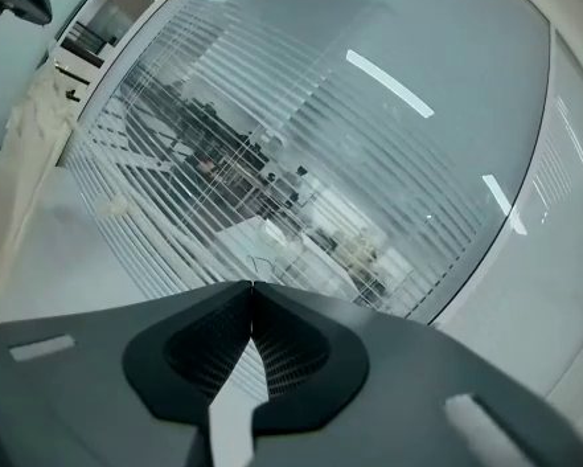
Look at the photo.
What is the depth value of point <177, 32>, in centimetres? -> 31.4
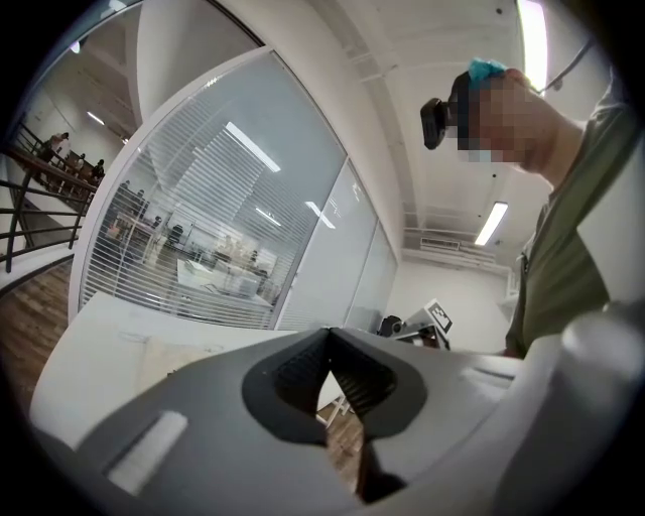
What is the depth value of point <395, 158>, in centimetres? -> 204.0
